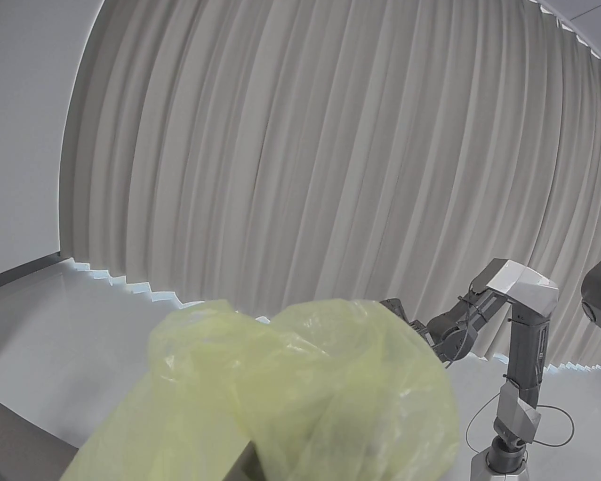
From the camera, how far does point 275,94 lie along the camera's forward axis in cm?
126.3

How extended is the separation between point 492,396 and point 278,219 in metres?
1.74

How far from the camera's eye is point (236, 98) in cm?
127.0

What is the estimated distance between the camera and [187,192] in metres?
1.38

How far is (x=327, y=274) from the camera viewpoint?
1394mm

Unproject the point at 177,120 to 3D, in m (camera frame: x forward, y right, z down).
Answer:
(1.277, -0.723, -0.715)

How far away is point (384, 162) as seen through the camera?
4.168ft

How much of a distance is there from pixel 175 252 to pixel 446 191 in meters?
1.68

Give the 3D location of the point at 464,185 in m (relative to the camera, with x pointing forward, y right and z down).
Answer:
(1.223, 0.935, -0.329)

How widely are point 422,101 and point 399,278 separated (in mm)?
1032

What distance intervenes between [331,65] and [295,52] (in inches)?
8.48

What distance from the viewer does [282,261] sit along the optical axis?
1.42m

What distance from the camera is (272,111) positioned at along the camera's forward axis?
127.8 centimetres

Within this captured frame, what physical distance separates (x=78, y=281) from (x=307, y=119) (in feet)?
6.12

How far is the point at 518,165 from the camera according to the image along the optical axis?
1.16 meters

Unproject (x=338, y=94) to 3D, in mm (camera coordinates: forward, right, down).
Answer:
(1215, 204, -795)

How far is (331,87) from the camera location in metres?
1.21

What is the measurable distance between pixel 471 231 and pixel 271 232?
3.844 ft
